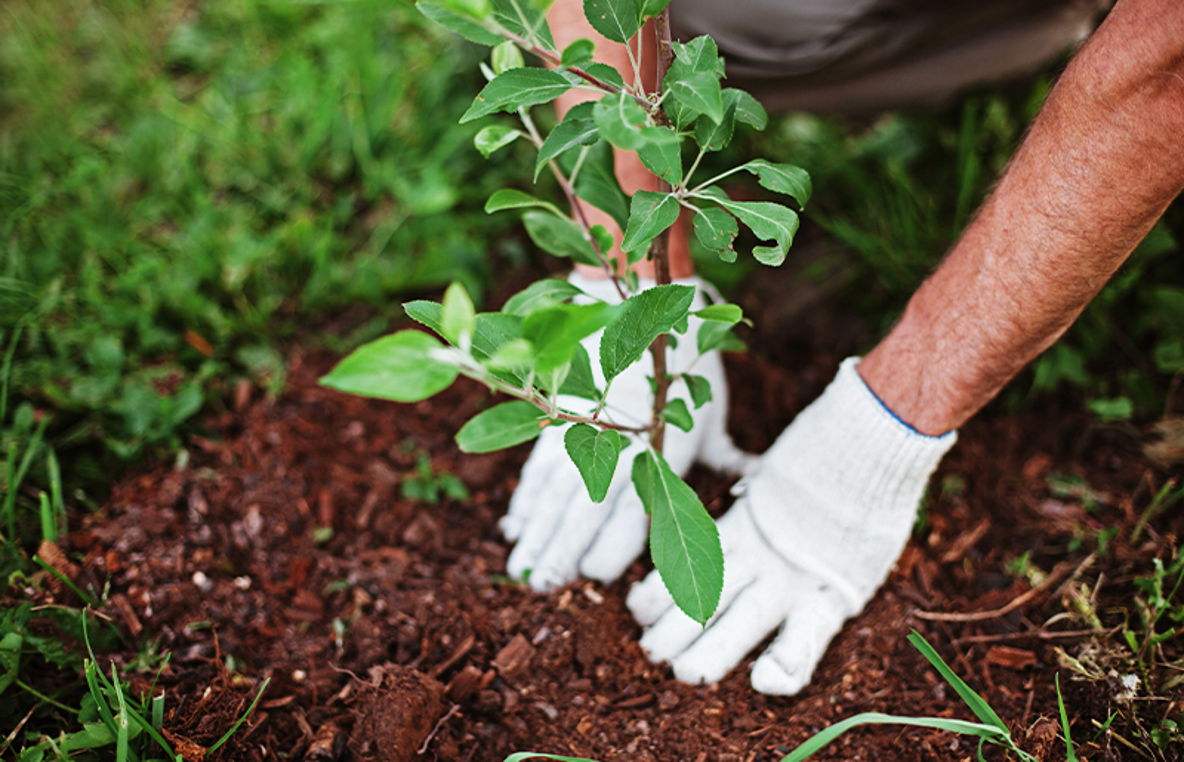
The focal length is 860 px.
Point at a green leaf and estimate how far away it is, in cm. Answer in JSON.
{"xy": [680, 537], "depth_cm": 41.2}
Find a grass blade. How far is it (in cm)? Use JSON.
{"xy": [958, 684], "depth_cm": 43.6}
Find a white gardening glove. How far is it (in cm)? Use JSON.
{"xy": [802, 542], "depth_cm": 53.5}
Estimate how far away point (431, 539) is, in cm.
59.1
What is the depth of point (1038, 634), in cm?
51.3
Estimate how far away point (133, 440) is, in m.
0.62
